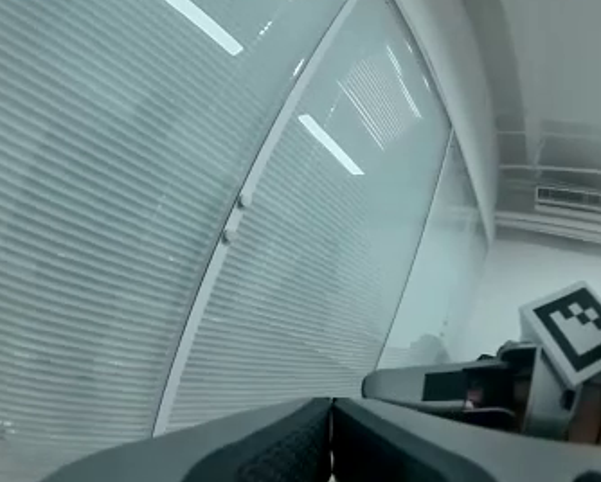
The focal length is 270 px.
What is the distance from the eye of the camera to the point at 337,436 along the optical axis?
90 mm

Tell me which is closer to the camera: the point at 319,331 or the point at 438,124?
the point at 319,331

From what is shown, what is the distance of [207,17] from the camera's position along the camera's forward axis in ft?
2.080

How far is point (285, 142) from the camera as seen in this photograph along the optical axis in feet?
2.896

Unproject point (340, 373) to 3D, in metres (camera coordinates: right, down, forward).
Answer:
(0.198, 0.671, 1.269)

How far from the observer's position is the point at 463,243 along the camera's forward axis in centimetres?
228.2

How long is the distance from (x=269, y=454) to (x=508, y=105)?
3.587 m

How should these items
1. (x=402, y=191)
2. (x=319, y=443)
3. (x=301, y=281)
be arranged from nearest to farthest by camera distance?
(x=319, y=443) < (x=301, y=281) < (x=402, y=191)

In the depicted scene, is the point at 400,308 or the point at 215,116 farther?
the point at 400,308

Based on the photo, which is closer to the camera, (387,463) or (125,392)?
(387,463)

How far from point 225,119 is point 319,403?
0.793 meters

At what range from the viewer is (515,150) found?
274.4cm

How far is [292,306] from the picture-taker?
99.7 cm

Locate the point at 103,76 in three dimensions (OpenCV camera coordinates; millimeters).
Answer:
(-454, -379, 508)

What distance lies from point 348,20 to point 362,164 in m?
0.645

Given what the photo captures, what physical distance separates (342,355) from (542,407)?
124.2cm

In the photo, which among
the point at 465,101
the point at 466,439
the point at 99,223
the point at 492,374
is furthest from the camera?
the point at 465,101

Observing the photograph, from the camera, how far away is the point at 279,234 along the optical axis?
36.20 inches

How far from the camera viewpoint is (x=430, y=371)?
16.3 centimetres

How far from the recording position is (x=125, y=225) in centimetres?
60.4

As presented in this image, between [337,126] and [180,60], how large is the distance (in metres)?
0.614

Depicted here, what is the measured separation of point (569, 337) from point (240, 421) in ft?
0.631

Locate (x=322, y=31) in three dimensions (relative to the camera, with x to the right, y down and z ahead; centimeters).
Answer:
(7.2, -81.1, 91.0)
